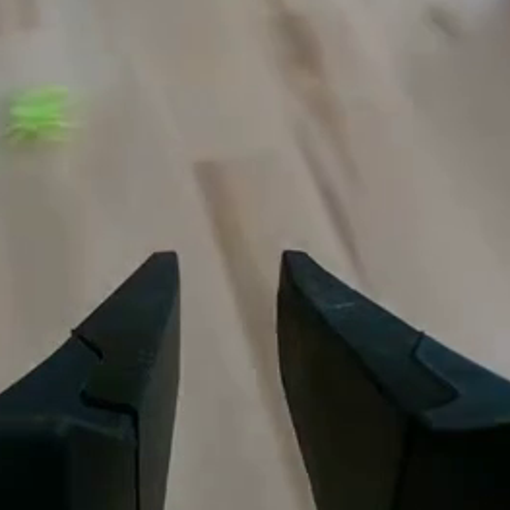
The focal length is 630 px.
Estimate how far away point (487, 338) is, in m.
0.210
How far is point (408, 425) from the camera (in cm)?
6.0
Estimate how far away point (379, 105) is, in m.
0.255
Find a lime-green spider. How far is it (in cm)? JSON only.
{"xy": [39, 125], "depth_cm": 24.5}
